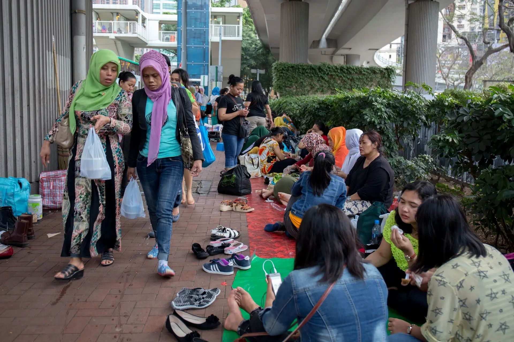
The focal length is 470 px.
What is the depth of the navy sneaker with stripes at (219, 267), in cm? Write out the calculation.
Edge pixels: (202, 267), (233, 267)
Physical size parallel to the image plane ≈ 27.5 cm
Size in the image = 233 - 202 = 31 px
Depth = focal length × physical size / size in the image = 470 × 27.5 / 31 = 416.9 cm
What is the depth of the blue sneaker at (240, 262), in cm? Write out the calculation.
Edge pixels: (226, 259), (250, 266)
Physical size parallel to the image plane ≈ 22.6 cm
Size in the image = √((250 - 226)² + (266 - 259)²) = 25 px
Depth = focal length × physical size / size in the image = 470 × 22.6 / 25 = 424.9 cm
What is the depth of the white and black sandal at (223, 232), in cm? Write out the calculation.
Edge pixels: (210, 232), (239, 232)
Physical size parallel to the image plane ≈ 31.2 cm
Size in the image = 239 - 210 = 29 px
Depth = focal length × physical size / size in the image = 470 × 31.2 / 29 = 505.7 cm
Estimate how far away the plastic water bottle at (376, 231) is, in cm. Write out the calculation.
Edge pixels: (376, 219), (376, 244)
Physical size parallel to the image plane ≈ 20.8 cm
Size in the image = 244 - 219 = 25 px
Depth = focal length × physical size / size in the image = 470 × 20.8 / 25 = 391.0 cm
